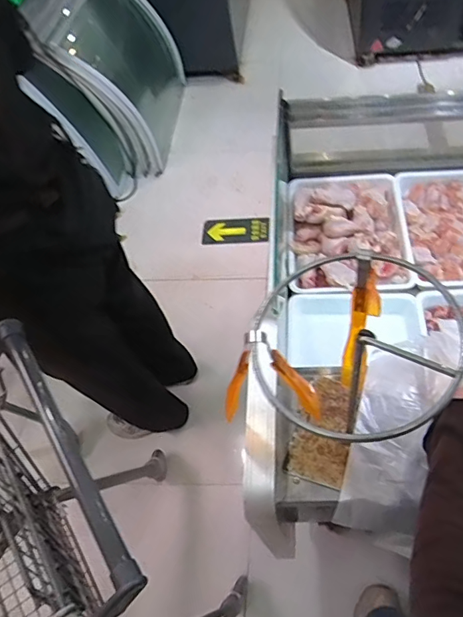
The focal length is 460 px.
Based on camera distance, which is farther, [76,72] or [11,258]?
[76,72]

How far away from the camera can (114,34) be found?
2435 millimetres

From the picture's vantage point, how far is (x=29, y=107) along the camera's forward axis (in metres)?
0.826

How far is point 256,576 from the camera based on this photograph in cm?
125.8

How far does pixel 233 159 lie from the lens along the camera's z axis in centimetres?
228.3

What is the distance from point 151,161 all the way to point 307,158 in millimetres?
1170

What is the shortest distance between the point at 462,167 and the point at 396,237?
33.3cm

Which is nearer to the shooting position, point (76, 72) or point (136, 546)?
point (136, 546)

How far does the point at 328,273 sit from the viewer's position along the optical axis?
1.105m

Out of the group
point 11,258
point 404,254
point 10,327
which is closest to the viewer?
point 10,327

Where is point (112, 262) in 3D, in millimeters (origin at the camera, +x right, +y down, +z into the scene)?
(-268, -109, 1129)

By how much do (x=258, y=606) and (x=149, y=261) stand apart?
4.350 ft

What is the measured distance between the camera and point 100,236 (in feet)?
3.302

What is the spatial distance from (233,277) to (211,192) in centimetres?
51.6

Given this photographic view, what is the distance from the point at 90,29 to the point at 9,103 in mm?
1999

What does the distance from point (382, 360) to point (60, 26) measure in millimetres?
2279

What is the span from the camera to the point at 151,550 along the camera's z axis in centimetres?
133.7

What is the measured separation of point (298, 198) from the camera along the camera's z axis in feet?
4.032

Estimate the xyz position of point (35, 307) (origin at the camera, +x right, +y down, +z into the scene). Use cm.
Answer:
(-35.0, -0.3, 90.6)

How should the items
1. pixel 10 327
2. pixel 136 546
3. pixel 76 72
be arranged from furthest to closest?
1. pixel 76 72
2. pixel 136 546
3. pixel 10 327

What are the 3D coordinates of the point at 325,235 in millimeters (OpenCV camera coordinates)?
(244, -187, 1155)

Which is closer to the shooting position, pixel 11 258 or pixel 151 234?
pixel 11 258

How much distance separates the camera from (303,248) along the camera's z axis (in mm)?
1146
